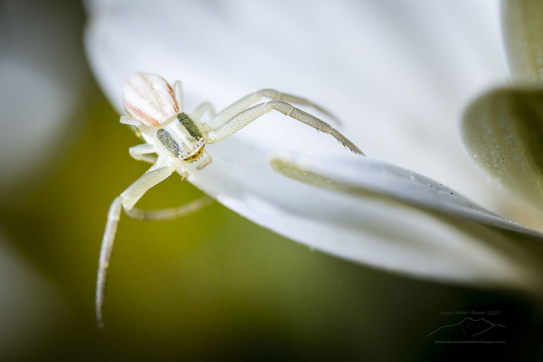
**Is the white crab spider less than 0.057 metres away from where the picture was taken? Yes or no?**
Yes.

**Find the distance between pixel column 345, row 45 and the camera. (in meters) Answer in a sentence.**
The estimated depth of pixel column 345, row 45 from the camera is 0.042 metres.

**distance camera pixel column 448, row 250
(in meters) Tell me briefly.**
The depth at pixel column 448, row 250 is 0.034 metres.

